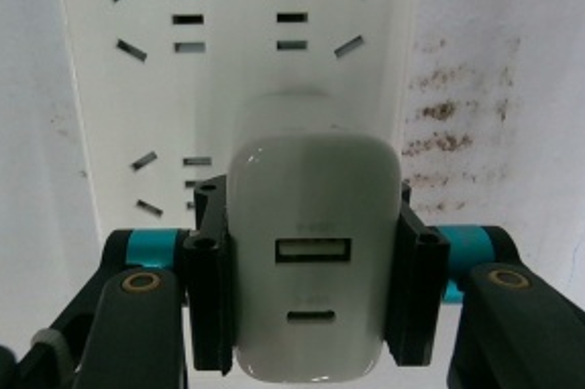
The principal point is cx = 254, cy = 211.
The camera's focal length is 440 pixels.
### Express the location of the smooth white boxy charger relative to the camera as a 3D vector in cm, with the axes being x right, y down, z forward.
(1.1, -0.6, 8.3)

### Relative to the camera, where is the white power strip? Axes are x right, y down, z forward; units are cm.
(-1.4, -4.2, 10.8)

